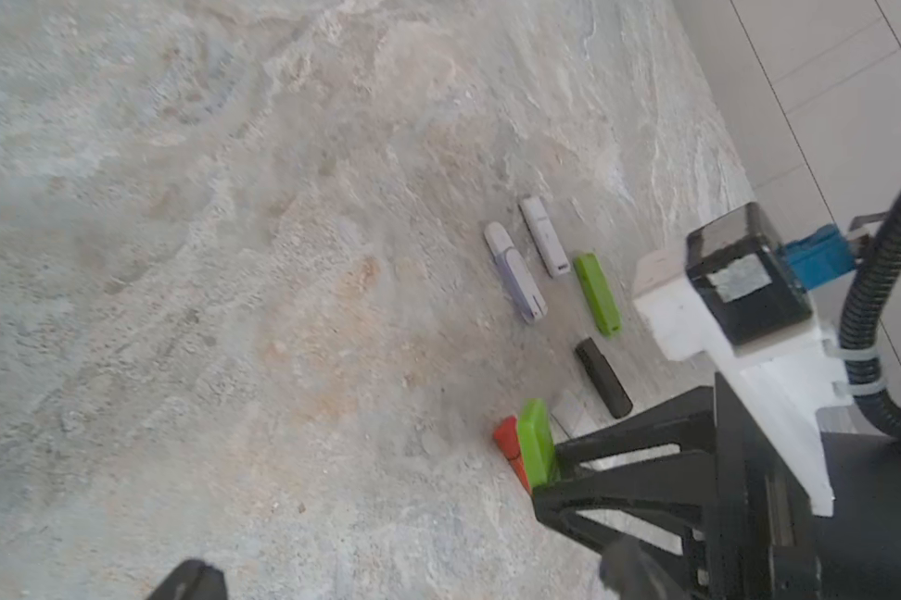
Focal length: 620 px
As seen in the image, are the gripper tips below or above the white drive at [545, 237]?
In the image, the gripper tips are below the white drive at [545, 237].

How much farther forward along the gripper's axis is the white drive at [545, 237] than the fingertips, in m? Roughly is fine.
0.32 meters forward.

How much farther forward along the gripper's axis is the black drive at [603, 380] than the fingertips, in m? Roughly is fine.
0.26 meters forward.

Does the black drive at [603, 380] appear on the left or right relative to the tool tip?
Right, I think.

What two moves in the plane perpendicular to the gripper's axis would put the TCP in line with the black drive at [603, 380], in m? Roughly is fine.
Shift 0.12 meters right and 0.18 meters down.

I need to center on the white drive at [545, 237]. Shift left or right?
Right, I think.

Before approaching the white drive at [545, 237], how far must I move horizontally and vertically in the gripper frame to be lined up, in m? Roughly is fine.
Go 0.09 meters right and 0.11 meters down.

